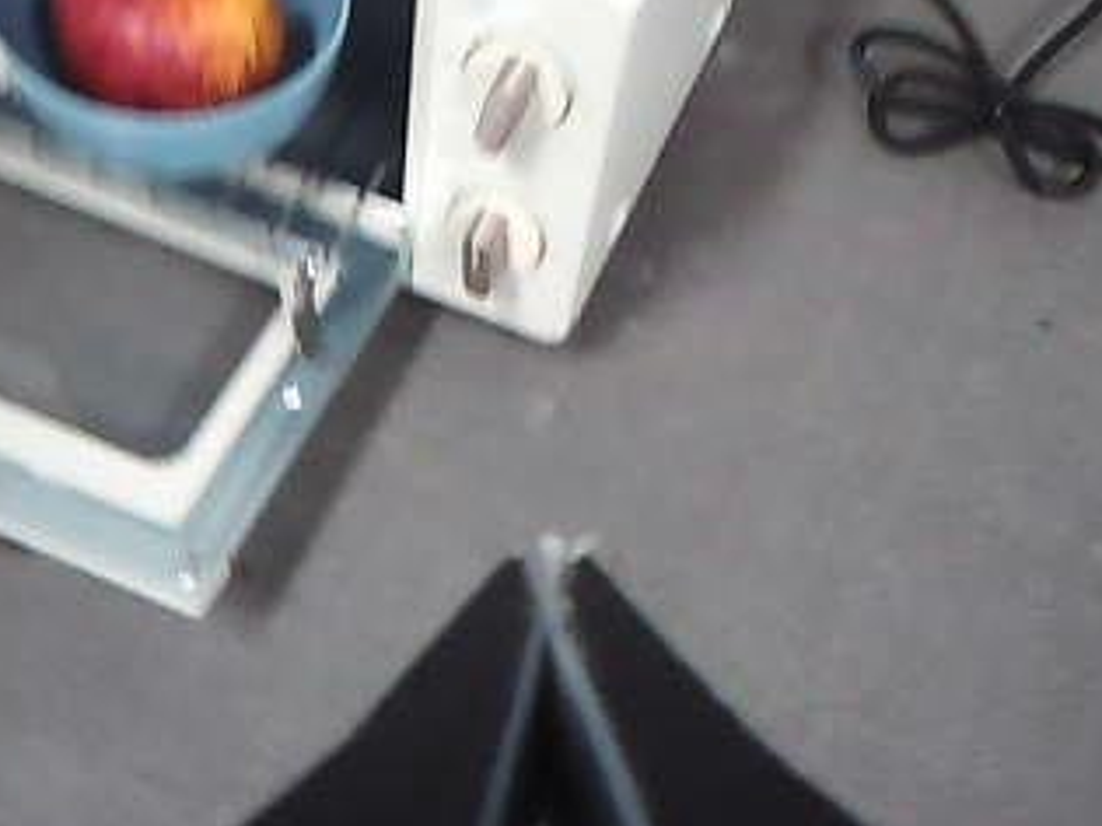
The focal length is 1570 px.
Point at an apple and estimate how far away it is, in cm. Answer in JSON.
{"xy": [162, 1], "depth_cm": 51.7}
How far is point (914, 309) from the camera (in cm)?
66.6
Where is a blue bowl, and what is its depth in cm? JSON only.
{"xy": [155, 141], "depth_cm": 50.7}
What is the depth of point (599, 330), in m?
0.637
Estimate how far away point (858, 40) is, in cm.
73.8
